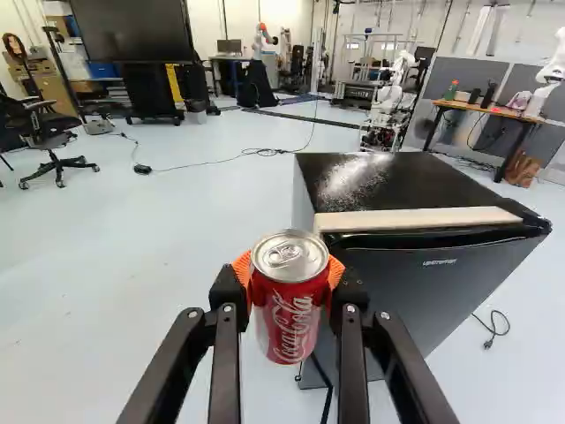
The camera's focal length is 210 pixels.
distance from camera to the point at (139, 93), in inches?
About 135 inches

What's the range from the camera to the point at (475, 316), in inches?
About 44 inches

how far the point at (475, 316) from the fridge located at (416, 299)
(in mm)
About 991 millimeters

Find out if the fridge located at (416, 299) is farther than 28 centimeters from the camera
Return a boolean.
True

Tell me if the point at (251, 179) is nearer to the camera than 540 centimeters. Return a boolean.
True

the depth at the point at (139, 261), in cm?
About 126 centimeters

